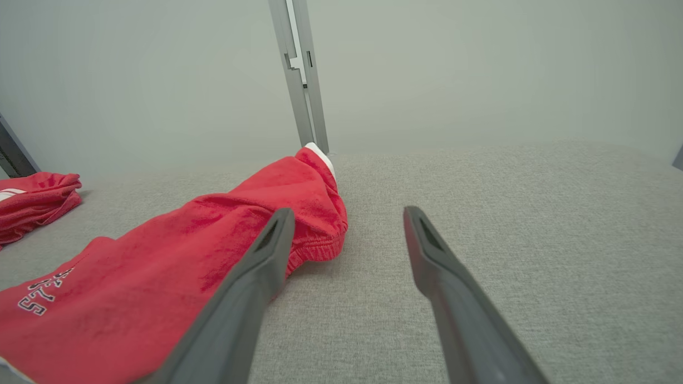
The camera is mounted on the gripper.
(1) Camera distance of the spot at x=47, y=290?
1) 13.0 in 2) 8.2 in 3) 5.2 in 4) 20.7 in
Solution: 2)
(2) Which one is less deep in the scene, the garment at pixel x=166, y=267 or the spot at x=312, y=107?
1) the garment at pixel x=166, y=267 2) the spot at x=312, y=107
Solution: 1)
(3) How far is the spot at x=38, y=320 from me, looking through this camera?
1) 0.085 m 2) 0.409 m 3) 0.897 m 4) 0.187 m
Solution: 4)
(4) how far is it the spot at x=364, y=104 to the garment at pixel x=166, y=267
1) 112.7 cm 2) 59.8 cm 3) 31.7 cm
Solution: 2)
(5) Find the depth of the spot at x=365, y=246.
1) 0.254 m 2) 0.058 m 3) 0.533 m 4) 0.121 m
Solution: 1)
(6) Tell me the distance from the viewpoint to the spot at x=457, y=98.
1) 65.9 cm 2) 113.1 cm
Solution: 1)
